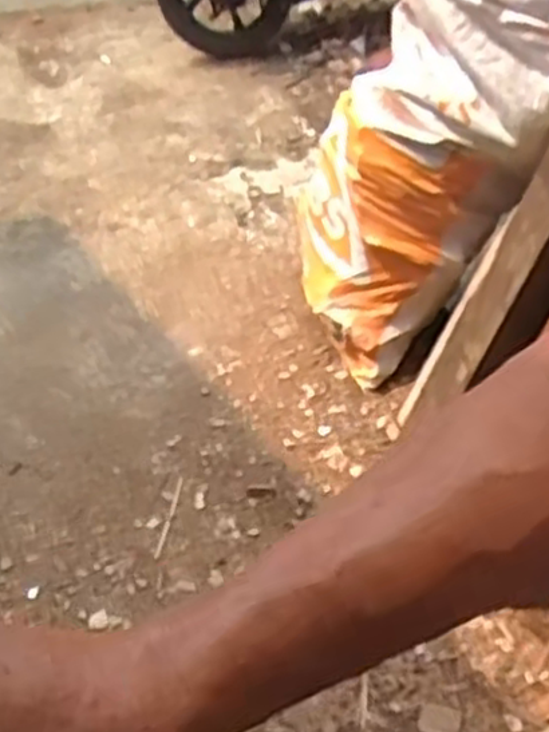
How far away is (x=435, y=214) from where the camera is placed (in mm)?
1471

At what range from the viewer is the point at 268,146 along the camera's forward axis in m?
2.235

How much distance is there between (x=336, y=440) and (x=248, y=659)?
130.9cm

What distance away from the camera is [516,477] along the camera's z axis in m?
0.318

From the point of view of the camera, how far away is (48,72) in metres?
2.431

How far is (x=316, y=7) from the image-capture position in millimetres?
2498

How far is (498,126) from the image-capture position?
1331 millimetres

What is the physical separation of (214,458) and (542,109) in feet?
2.511

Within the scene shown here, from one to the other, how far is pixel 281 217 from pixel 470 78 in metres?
0.761

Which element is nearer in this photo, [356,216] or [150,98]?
[356,216]

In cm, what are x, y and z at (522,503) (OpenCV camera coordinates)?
(8.4, 4.7, 31.7)

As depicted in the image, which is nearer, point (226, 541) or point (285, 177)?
point (226, 541)

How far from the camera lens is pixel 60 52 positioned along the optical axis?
249.0cm

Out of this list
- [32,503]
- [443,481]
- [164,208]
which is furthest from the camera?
[164,208]

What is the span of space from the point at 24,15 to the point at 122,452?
1.511m

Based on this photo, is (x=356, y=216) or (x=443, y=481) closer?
(x=443, y=481)

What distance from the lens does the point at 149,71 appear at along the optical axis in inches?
96.00

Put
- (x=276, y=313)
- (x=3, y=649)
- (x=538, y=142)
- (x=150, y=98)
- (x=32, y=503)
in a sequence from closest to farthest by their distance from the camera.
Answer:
(x=3, y=649) → (x=538, y=142) → (x=32, y=503) → (x=276, y=313) → (x=150, y=98)

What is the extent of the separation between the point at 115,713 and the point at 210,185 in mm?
1946

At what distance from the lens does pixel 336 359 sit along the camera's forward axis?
68.13 inches

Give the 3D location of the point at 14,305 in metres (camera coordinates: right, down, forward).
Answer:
(-0.523, -0.121, 1.812)

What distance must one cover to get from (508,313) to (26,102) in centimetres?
153.1

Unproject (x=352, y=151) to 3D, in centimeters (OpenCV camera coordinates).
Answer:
(12.9, -35.3, 150.1)
